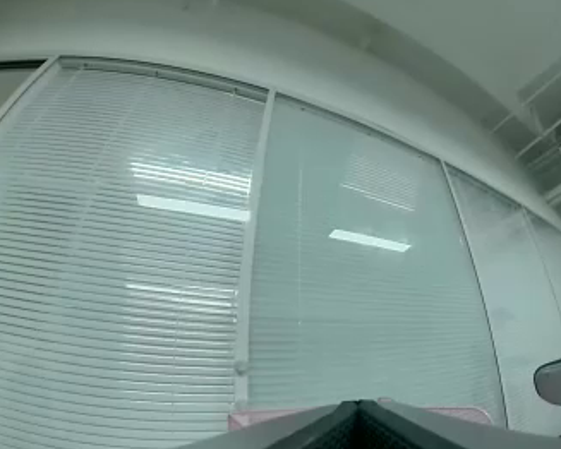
[request] What's the distance from my viewpoint to pixel (537, 240), in millimeters? No need to be exact. Answer in JSON.
[reply] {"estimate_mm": 1450}
[request] Camera-to-pixel (138, 177) range, in millimeters? No need to be exact. Answer in JSON.
[reply] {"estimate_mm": 846}
[request] how far away is pixel (488, 43) from the camera in this shot
Use millimeters. No need to be exact. Answer in JSON.
[reply] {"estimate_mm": 1500}
[request] Find the real distance, not the image one, between pixel (488, 43) and pixel (518, 360). Use millimeters. No need to be exact. Answer in JSON.
[reply] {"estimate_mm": 2361}
[request] Tell me the distance between the camera and pixel (518, 360). Use millimeters. No need to be exact. Answer in JSON.
[reply] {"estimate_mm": 791}
[request] depth check: pixel (556, 209) beyond pixel (331, 369)? Answer in JSON.
[reply] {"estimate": true}
[request] How far do you reckon pixel (537, 240) is from pixel (556, 209), in millimeters? No need to be exact. Answer in JSON.
[reply] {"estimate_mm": 1223}
